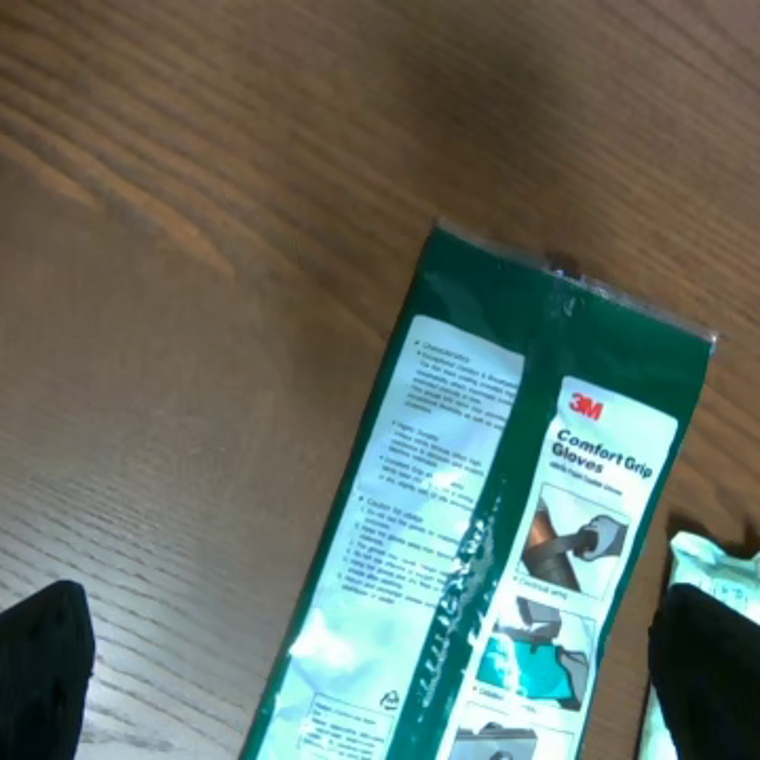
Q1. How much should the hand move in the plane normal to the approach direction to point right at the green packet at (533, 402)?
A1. right: 0.070 m, down: 0.064 m

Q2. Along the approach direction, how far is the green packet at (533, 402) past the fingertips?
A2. approx. 0.187 m

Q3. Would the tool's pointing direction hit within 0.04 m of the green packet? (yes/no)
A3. no

